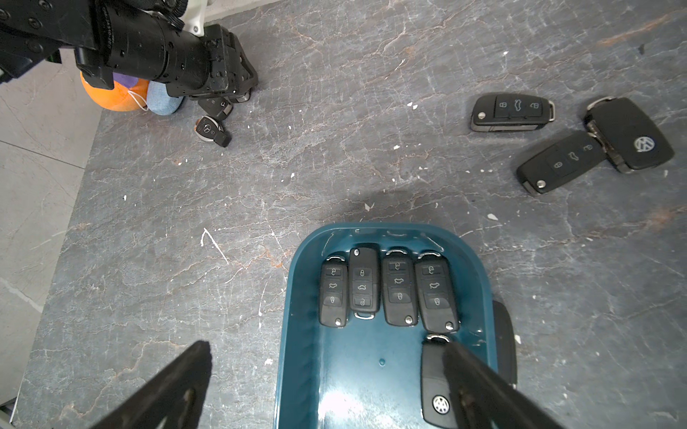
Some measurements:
Operator: Relative to the VW key at (433, 386), is the gripper on the right or the left in this photo?
Robot: left
Operator: With the gripper held fixed, is a leftward move what the dark teal storage box at (366, 371) needs to line up with it? Answer yes or no.
Robot: yes
Operator: Considering only up and down in the image, which one takes the gripper toward the VW key at (433, 386)?
Robot: down
